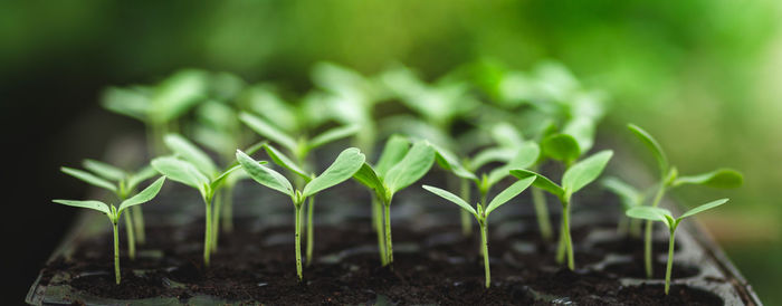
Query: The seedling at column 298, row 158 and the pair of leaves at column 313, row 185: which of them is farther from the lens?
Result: seedling
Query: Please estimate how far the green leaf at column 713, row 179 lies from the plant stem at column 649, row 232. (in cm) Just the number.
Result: 3.5
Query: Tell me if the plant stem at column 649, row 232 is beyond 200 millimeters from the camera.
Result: Yes.
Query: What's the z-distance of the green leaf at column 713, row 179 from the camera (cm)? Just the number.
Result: 35.9
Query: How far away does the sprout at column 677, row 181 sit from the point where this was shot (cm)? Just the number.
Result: 36.6
